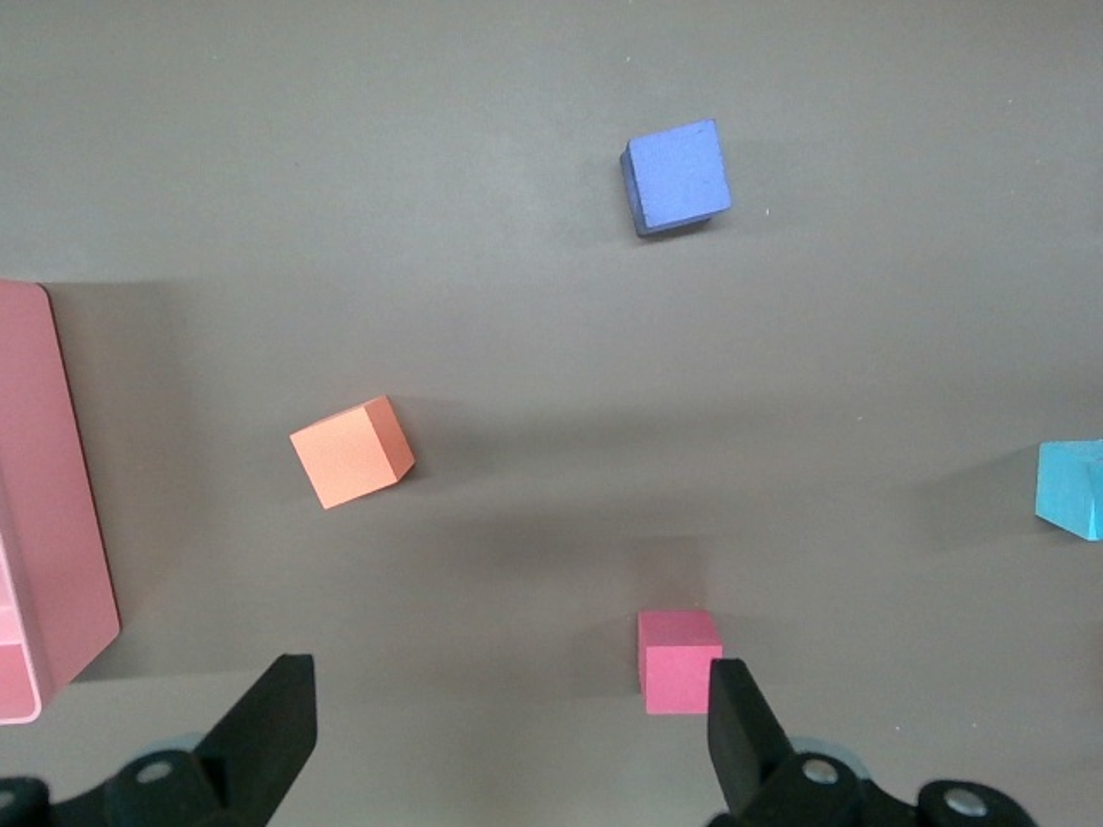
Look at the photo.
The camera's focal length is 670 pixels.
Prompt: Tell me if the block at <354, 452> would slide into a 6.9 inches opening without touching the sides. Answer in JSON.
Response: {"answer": true}

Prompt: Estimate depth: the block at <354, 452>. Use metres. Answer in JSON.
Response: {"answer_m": 0.477}

